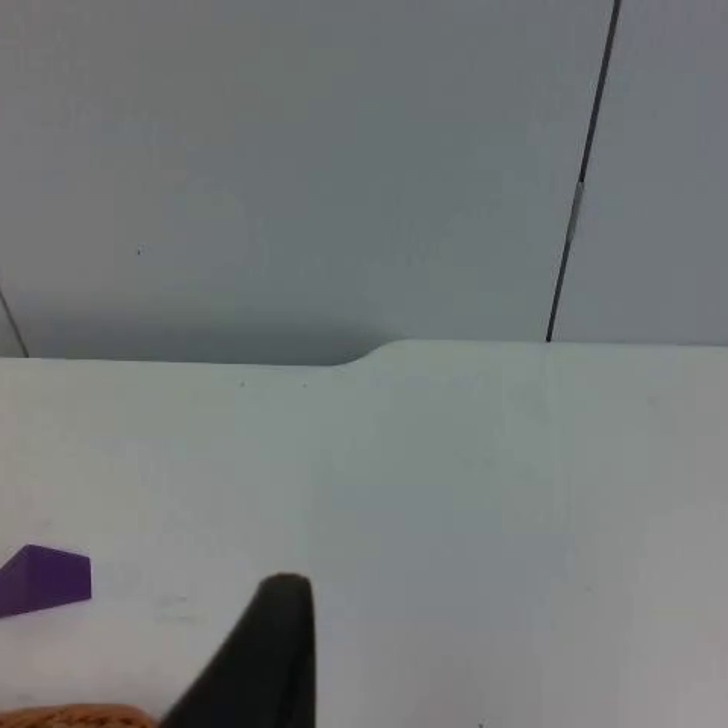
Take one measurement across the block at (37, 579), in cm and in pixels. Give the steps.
Physical size ≈ 3.9 cm
Endpoints: (30, 545), (44, 609)
Size in the image = √((44 − 30)² + (609 − 545)²) = 66 px
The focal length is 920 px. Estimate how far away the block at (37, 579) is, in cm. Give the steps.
Depth = focal length × physical size / size in the image = 920 × 3.9 / 66 = 54.4 cm
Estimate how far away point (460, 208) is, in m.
0.60
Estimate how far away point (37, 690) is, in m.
0.52
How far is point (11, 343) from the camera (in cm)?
73.1
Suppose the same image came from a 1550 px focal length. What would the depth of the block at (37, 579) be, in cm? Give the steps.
Depth = focal length × physical size / size in the image = 1550 × 3.9 / 66 = 91.6 cm
